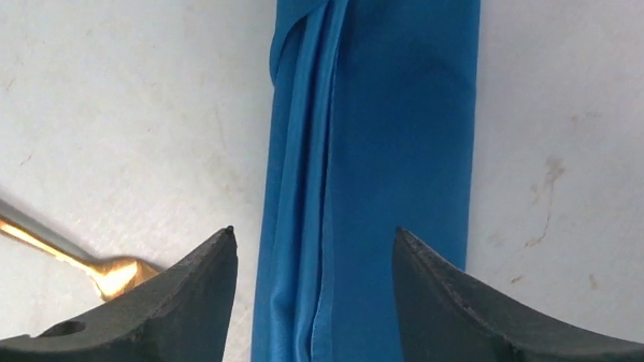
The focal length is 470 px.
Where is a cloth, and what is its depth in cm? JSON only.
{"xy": [375, 41], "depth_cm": 19.1}
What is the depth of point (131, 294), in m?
0.093
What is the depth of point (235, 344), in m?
0.202
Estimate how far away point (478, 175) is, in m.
0.204
